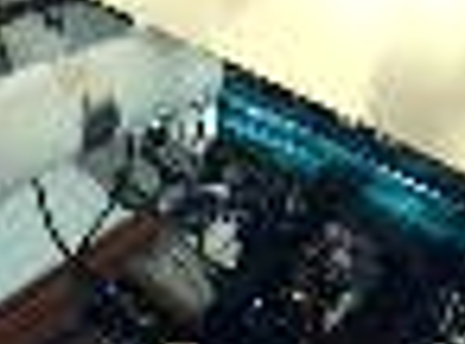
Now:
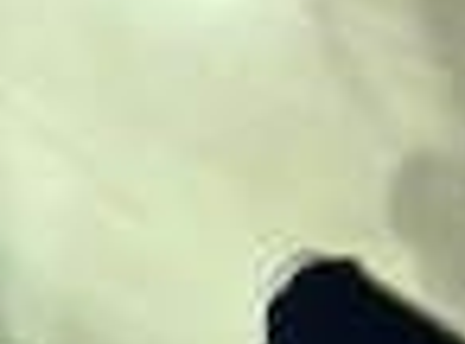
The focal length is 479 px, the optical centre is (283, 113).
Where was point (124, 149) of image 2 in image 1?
out of view
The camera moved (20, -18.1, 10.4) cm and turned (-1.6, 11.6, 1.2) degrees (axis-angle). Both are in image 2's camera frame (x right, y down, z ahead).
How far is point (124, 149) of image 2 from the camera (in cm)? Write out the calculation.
Same point in image 1: out of view, so can't triangulate
Depth by eye ≈ 12.7 cm
